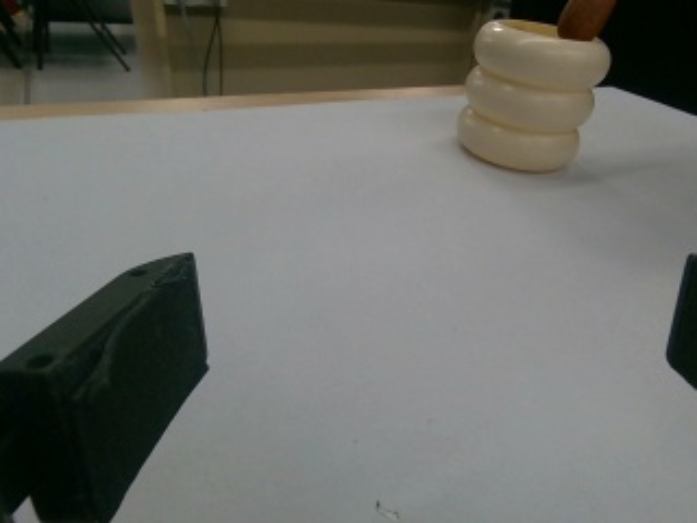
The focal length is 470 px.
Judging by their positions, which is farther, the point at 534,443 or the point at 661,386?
the point at 661,386

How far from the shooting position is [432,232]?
0.28 metres

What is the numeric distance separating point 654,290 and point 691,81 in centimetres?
70.2

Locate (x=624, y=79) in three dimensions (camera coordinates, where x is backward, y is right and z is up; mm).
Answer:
(-841, 515, 341)

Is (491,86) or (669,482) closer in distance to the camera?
(669,482)

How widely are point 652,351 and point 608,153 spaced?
287 mm

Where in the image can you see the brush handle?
[584,14]

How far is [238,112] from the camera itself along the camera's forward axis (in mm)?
422

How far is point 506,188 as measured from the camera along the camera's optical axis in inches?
13.48

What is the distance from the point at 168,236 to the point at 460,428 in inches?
6.83

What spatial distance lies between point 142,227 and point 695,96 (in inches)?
34.30

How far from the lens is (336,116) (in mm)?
438

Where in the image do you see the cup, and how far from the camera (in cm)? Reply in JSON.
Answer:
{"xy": [530, 96], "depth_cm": 33.8}

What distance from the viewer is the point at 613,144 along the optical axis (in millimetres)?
452

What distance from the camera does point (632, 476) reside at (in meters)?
0.15

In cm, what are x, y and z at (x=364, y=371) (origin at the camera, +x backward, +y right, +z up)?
(-18.6, 0.7, -4.3)

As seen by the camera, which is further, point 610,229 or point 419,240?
point 610,229

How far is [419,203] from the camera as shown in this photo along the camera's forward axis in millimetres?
310

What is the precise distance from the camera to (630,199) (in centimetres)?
34.7
